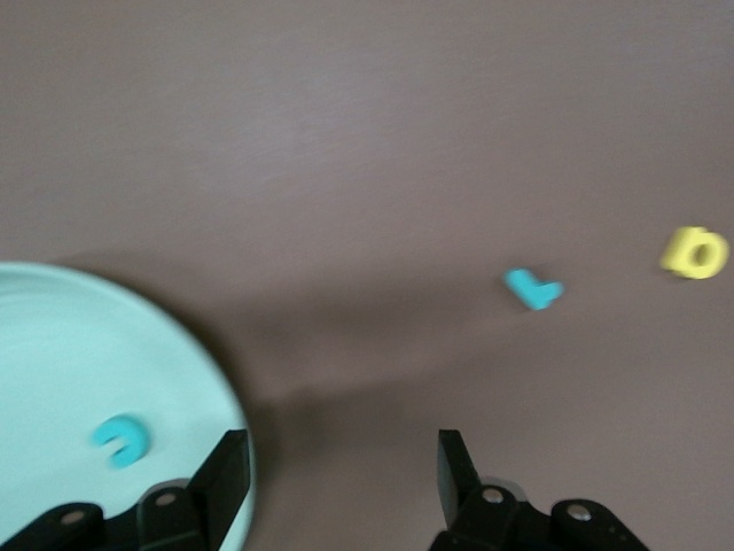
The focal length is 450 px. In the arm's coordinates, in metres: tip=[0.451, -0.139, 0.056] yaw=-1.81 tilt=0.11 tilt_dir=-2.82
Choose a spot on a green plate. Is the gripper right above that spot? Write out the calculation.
Green plate: pixel (69, 366)
Going straight down, the gripper lands at: (342, 378)
Error right in the picture ≈ -0.132 m
Error up in the picture ≈ 0.014 m
Picture right, in the arm's axes = (cos(yaw), sin(yaw)) = (cos(-1.81), sin(-1.81)) = (-0.237, -0.972)
Picture up, in the arm's axes = (-sin(yaw), cos(yaw)) = (0.972, -0.237)
Move = error right × picture right + error up × picture up = -0.132 × (-0.237, -0.972) + 0.014 × (0.972, -0.237) = (0.045, 0.125) m
Goal = tip + move = (0.451, -0.139) + (0.045, 0.125) = (0.496, -0.014) m
Distance to move = √(0.045² + 0.125²) = 0.133 m
Lined up (within 0.02 m)? 0.133 ≥ 0.02, so no
